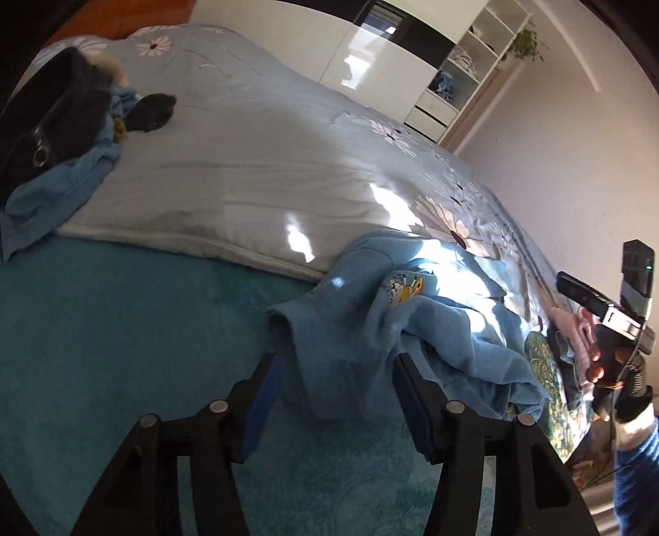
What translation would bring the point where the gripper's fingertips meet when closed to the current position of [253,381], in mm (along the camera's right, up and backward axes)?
(-30, 0, 42)

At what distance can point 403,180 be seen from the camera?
0.49 metres

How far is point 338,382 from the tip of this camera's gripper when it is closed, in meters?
0.05

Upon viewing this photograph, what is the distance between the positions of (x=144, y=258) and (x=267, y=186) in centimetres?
16.0

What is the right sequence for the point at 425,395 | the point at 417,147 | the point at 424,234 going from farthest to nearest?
the point at 417,147
the point at 424,234
the point at 425,395

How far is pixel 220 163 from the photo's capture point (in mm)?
265

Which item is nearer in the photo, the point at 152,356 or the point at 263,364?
the point at 263,364

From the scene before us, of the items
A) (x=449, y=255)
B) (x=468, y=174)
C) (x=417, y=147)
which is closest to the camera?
(x=449, y=255)

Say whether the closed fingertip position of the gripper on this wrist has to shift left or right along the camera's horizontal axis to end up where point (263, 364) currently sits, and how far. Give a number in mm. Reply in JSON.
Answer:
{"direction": "left", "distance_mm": 29}

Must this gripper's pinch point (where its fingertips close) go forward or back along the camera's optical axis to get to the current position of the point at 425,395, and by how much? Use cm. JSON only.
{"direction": "back", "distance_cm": 4.8}

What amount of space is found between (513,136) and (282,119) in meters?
3.00

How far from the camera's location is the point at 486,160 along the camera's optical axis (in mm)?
2378

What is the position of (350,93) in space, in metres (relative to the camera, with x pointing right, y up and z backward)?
(0.114, 1.300, -1.310)

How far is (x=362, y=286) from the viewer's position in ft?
0.69

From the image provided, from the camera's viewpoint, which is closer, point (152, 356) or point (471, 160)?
point (152, 356)

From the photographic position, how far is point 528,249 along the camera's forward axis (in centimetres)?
69.7

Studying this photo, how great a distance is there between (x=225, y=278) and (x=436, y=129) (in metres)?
2.06

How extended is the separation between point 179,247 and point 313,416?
0.572 ft

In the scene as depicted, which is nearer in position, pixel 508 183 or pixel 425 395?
pixel 425 395

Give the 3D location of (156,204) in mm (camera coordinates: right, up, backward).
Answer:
(-169, 81, -188)

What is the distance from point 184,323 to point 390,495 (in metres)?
0.20

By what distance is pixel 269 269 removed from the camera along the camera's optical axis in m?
0.22

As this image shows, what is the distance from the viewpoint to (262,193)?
0.838ft

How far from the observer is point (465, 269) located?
1.053 ft

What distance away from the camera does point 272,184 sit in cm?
27.6

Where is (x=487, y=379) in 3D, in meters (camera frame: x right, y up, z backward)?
(0.162, -0.095, -0.220)

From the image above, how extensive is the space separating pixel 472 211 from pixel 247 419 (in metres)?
0.75
